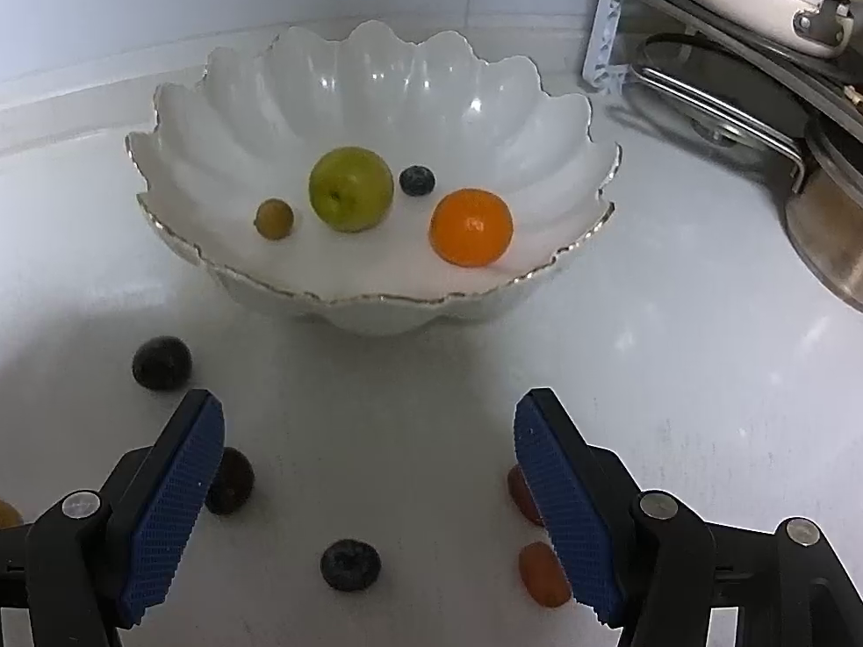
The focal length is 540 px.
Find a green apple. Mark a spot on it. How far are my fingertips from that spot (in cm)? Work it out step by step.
Where the fingertips would meet: at (373, 396), depth ≈ 12.9 cm
Green apple: at (353, 183), depth ≈ 29.2 cm
Forward = object depth - fingertip depth = 29.2 - 12.9 = 16.3 cm
Right of the fingertips ≈ -0.9 cm
Down from the fingertips ≈ -7.2 cm
Straight-line distance = √(forward² + right² + down²) = √(16.3² + (-0.9)² + (-7.2)²) = 17.8 cm
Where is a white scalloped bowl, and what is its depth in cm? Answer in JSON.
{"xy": [236, 139], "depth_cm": 36.5}
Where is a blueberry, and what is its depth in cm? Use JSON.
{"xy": [348, 563], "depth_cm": 17.8}
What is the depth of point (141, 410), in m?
0.237
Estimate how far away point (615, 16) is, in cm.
42.6
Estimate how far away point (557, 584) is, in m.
0.170
